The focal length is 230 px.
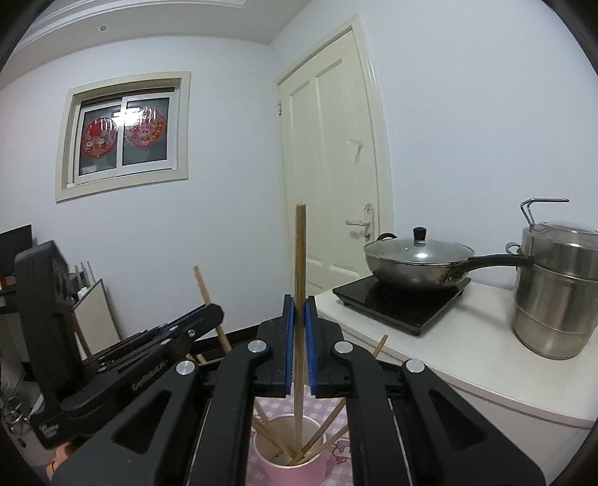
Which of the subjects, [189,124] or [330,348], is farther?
[189,124]

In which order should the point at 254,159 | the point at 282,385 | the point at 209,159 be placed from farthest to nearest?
the point at 254,159, the point at 209,159, the point at 282,385

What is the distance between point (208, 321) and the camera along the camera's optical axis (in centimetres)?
16.0

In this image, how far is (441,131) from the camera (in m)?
0.632

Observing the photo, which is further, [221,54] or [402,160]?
[221,54]

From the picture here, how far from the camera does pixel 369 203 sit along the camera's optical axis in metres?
0.999

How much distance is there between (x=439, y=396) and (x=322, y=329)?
55 mm

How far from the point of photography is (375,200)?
0.966 meters

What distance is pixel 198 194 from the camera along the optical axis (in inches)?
55.63

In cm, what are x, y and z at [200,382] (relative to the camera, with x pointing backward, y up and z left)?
(-6.3, -4.7, 3.3)

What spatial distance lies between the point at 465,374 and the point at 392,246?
0.390 meters

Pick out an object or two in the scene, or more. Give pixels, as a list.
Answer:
- cup (295,469)
- chopstick (202,286)

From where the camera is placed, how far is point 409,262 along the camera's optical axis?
45.6 centimetres

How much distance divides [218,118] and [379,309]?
5.149 ft

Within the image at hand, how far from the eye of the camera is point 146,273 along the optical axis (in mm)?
1285

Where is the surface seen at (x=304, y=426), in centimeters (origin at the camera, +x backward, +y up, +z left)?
(-21.3, -21.7, -0.9)

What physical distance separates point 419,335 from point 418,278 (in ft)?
0.414

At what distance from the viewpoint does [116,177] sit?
116.4 cm
